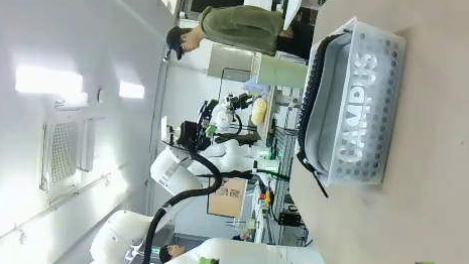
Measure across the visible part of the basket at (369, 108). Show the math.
Physical span ≈ 20.5 cm
Edges: (334, 184), (365, 23)
Span in the image = √((365 - 334)² + (184 - 23)²) = 164 px
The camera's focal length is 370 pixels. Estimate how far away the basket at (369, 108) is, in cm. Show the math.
Distance from the camera = focal length × physical span / span in the image = 370 × 20.5 / 164 = 46.2 cm
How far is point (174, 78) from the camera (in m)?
5.581
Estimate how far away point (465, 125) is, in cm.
32.8
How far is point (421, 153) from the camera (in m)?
0.429
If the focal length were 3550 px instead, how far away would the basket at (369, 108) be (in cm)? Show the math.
Distance from the camera = focal length × physical span / span in the image = 3550 × 20.5 / 164 = 443.8 cm
